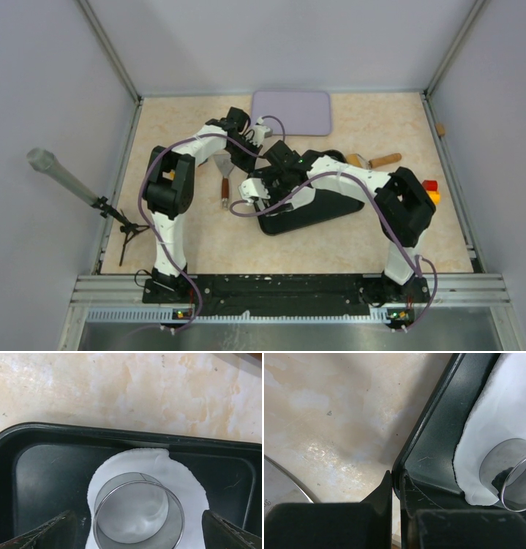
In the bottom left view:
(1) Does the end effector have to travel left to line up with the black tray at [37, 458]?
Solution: Yes
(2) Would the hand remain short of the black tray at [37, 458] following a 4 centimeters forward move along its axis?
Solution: Yes
